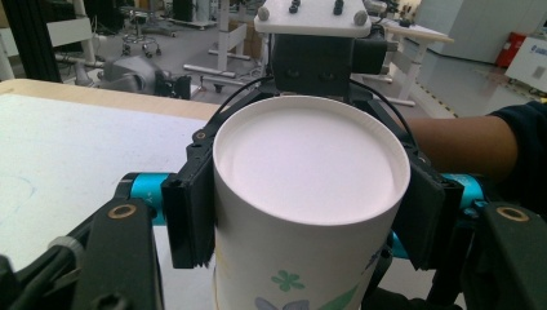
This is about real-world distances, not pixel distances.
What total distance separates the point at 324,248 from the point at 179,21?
515.1 cm

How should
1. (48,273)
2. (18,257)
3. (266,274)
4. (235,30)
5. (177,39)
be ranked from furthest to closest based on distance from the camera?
(177,39), (235,30), (18,257), (266,274), (48,273)

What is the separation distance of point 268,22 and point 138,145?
1.035 ft

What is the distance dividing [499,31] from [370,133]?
6104 millimetres

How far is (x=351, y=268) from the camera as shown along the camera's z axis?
3.14 inches

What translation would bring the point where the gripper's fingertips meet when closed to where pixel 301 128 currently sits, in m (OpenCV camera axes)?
(0.000, -0.016, -0.017)

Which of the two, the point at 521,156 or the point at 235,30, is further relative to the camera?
the point at 235,30

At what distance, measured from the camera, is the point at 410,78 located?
2.671m

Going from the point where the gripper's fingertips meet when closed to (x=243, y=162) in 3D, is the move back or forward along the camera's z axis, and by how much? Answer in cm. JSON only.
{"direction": "back", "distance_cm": 2.9}

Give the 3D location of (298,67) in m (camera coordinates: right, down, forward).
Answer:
(0.013, -0.044, 0.143)

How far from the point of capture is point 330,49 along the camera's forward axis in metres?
0.135

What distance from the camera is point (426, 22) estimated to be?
476.0 centimetres

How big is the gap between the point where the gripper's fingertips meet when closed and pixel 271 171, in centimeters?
3.2

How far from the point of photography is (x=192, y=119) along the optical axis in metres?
0.471

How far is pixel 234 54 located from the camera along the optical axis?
3.229m

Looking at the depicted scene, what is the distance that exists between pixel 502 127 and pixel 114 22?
14.012 ft

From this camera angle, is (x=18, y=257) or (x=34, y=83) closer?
(x=18, y=257)

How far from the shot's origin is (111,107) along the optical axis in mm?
480

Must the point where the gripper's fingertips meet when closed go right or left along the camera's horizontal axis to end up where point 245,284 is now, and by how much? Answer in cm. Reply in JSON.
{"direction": "left", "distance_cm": 1.8}

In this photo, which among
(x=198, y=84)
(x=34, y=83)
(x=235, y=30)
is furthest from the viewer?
(x=235, y=30)

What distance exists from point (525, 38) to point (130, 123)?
236.86 inches

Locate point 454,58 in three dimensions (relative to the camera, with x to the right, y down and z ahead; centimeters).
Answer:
(329.2, -174.5, 505.1)

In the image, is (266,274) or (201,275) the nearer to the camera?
(266,274)

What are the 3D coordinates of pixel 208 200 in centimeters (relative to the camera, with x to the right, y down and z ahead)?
(-2.0, 1.4, 8.6)

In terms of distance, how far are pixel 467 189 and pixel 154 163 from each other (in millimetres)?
342

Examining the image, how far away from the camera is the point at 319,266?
7.6 cm

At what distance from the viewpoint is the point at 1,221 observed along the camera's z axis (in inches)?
9.80
